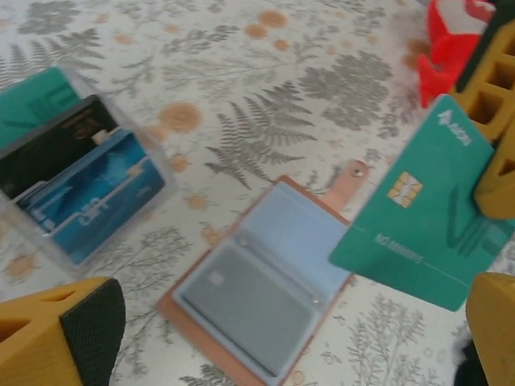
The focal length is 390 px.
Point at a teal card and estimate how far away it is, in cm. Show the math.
Position in the image: (420, 238)
Opposite edges: (392, 286), (489, 145)
Span in pixels = sqrt((489 - 392)^2 + (286 - 145)^2) = 171 px
Real span ≈ 5.3 cm
Distance from the camera = focal length * real span / span in pixels = 390 * 5.3 / 171 = 12.1 cm
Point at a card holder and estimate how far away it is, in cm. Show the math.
Position in the image: (252, 303)
Opposite edges: (240, 217), (331, 305)
Span in pixels = sqrt((331 - 240)^2 + (305 - 217)^2) = 127 px
Real span ≈ 10.1 cm
Distance from the camera = focal length * real span / span in pixels = 390 * 10.1 / 127 = 31.0 cm
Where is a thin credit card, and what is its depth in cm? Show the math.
Position in the image: (33, 101)
Opposite edges: (3, 90), (28, 131)
Span in pixels = sqrt((28 - 3)^2 + (131 - 90)^2) = 48 px
Real span ≈ 3.2 cm
Distance from the camera = focal length * real span / span in pixels = 390 * 3.2 / 48 = 26.0 cm
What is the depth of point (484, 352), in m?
0.087
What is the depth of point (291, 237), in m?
0.324
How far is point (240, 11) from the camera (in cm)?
51.8
